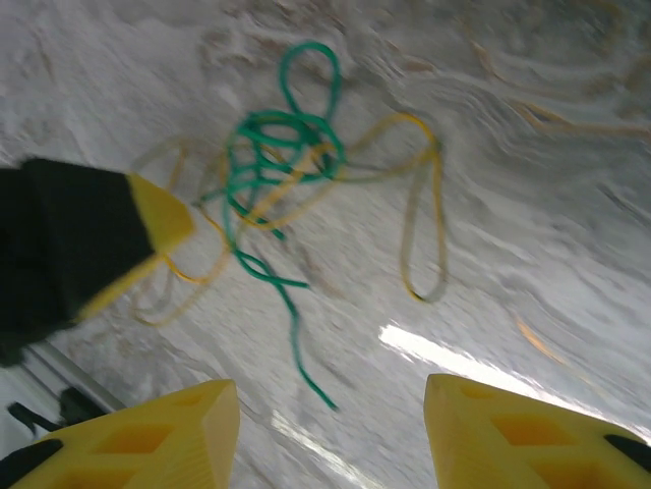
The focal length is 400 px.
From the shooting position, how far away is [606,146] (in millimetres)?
130

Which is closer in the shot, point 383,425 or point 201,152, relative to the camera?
point 383,425

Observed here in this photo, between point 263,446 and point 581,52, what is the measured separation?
0.819 feet

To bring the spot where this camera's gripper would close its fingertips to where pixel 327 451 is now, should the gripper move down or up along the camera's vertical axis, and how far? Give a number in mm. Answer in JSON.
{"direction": "down", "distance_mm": 77}

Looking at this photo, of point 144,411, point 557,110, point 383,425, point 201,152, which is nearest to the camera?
point 144,411

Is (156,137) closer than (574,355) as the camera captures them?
No

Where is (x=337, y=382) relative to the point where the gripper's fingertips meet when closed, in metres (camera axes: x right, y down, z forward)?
(0.004, 0.035, 0.111)

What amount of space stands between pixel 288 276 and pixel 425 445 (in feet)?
0.344

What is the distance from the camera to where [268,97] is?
203 millimetres

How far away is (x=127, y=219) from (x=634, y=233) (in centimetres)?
18.0

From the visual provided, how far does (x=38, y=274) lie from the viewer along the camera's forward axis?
0.446ft

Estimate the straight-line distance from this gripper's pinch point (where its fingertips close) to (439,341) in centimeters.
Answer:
9.1

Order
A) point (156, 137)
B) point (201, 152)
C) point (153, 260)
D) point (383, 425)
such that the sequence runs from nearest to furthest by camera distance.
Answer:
point (153, 260)
point (383, 425)
point (201, 152)
point (156, 137)

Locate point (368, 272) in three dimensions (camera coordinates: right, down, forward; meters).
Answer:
(0.019, 0.013, 0.185)

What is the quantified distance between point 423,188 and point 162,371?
0.234m

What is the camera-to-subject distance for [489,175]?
0.496 ft

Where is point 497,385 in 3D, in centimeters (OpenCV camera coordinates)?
(6.9, 5.7, 16.0)

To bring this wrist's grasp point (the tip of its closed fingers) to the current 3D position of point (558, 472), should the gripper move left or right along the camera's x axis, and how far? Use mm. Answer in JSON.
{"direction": "right", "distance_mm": 34}

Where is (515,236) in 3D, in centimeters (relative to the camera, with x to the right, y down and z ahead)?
(7.1, -0.3, 14.9)

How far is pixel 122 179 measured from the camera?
0.158 m

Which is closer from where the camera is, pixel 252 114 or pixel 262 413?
pixel 252 114

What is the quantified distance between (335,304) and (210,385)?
116mm

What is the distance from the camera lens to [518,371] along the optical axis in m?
0.155

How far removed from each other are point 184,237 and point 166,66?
0.421 ft

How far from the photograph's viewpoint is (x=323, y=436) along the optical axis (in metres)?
0.214

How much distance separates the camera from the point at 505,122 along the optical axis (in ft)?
0.478

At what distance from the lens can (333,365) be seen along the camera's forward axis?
0.204 meters
